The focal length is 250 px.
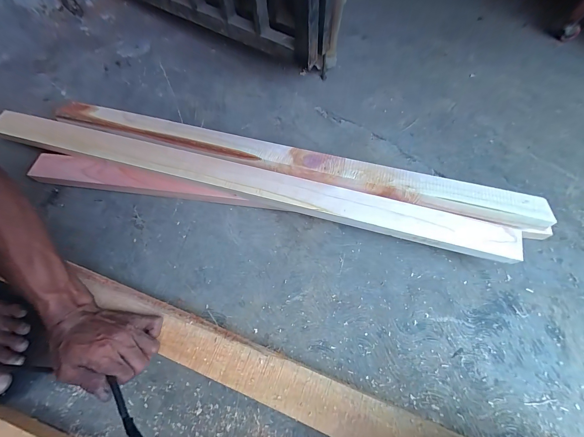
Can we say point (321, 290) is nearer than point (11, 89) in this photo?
Yes

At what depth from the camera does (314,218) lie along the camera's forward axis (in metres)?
0.480

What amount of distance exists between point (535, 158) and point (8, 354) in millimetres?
1044

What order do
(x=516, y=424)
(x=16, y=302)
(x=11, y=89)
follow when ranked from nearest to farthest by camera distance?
(x=516, y=424)
(x=16, y=302)
(x=11, y=89)

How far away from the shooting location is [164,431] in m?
0.353

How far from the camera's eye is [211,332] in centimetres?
37.4

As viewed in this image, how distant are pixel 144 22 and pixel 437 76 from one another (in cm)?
82.0

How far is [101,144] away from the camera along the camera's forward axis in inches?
18.46

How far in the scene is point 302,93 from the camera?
614 millimetres

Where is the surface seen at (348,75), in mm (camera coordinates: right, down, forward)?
(148, -379, 652)

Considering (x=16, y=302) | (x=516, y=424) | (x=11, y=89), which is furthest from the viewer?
(x=11, y=89)

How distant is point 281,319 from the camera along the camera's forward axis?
1.364ft

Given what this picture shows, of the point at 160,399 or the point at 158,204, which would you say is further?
the point at 158,204

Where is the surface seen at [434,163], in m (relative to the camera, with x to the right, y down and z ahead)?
(0.316, -0.123, 0.546)

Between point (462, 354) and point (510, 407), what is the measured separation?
89mm

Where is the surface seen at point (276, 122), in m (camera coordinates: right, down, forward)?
(-0.035, -0.224, 0.573)

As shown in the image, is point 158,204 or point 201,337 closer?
point 201,337

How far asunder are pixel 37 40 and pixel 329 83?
2.463 ft

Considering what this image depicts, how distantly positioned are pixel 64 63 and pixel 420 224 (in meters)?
0.920

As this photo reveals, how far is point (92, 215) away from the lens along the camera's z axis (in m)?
0.484

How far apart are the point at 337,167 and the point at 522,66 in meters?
0.643

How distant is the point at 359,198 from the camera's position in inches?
17.19

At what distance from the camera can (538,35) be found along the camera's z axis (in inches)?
28.18
